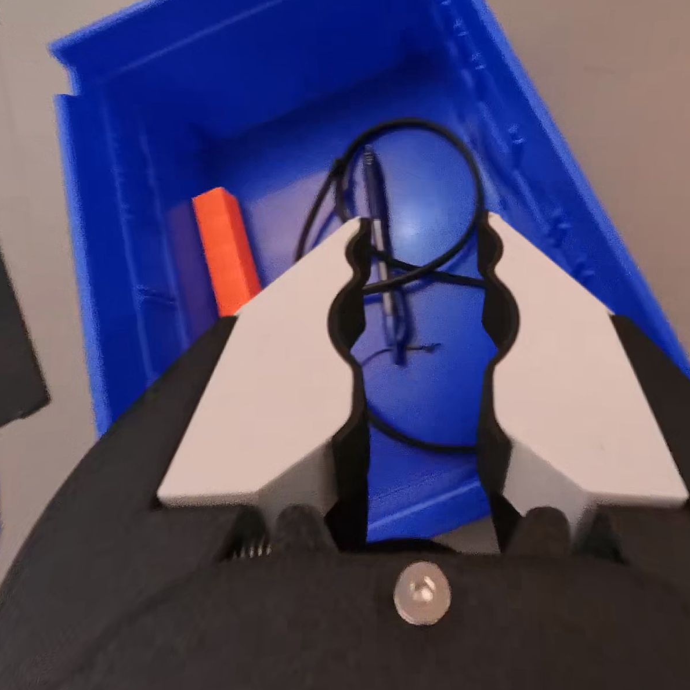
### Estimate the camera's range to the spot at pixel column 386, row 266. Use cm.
Around 27.8 centimetres.

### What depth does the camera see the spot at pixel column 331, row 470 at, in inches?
Its depth is about 2.9 inches.

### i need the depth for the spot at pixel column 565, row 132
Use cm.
Maybe 26.2 centimetres.

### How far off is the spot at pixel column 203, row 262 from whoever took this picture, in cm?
30.6 centimetres.

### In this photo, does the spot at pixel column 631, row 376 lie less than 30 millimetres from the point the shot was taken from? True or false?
false

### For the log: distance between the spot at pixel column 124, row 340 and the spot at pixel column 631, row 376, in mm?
That's roughly 214 millimetres.

